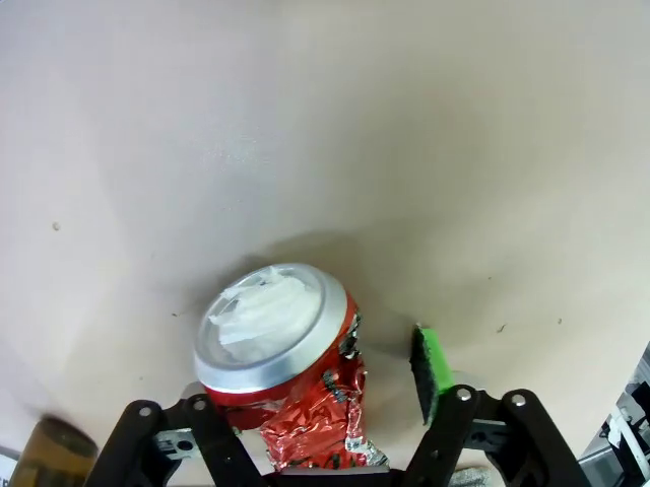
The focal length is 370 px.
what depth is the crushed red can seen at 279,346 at 10.8 centimeters.
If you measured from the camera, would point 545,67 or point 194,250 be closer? Point 545,67.
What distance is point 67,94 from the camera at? 9.9 centimeters.
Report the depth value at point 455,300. 14.6 centimeters.
